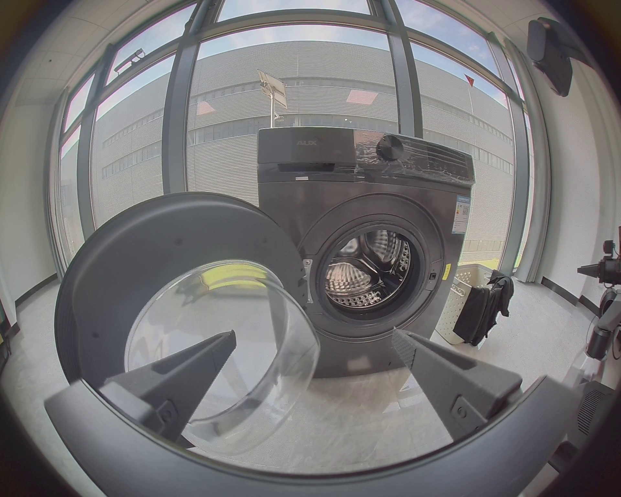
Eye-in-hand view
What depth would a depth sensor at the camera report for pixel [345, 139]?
About 31.9 cm.
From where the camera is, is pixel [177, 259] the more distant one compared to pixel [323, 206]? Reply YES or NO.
NO.
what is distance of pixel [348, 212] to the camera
About 37.4 cm.
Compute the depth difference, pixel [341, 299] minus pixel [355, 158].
About 23.9 cm.
